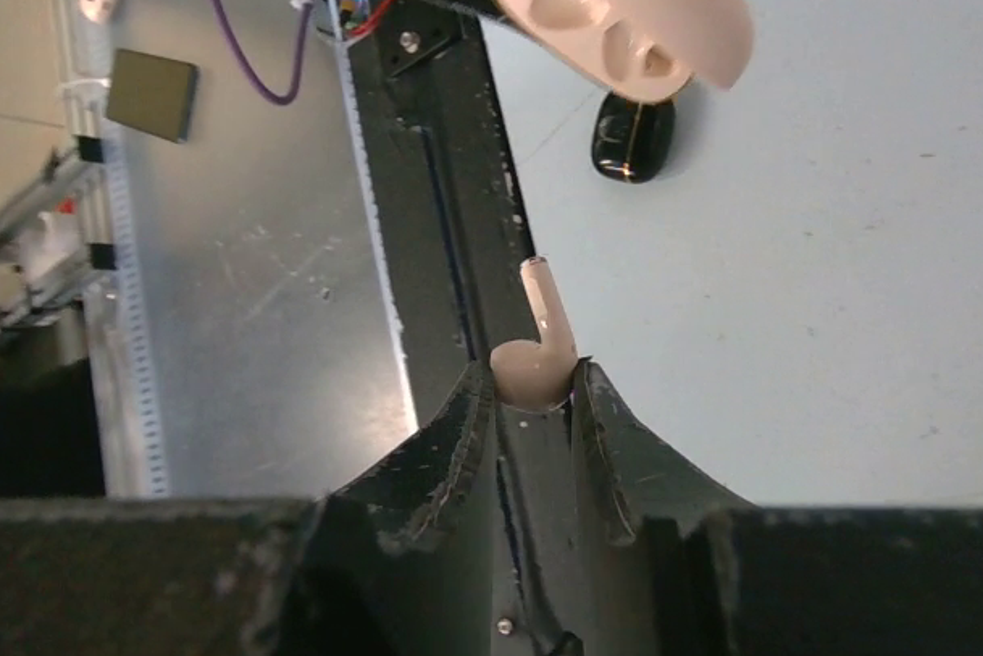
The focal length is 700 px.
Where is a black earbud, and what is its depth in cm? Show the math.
Position in the image: (633, 131)
Opposite edges: (595, 135), (670, 142)
Size in pixels = √((670 - 595)² + (142 - 135)²) = 75 px
True size ≈ 4.2 cm
Distance = focal length · true size / size in pixels = 700 · 4.2 / 75 = 39.2 cm
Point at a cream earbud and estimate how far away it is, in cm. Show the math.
Position in the image: (533, 365)
Opposite edges: (520, 408), (556, 287)
Size in pixels = √((556 - 520)² + (408 - 287)²) = 126 px
True size ≈ 2.6 cm
Distance = focal length · true size / size in pixels = 700 · 2.6 / 126 = 14.4 cm
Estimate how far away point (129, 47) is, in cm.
72.2
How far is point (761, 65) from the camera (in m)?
0.361
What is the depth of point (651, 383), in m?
0.393
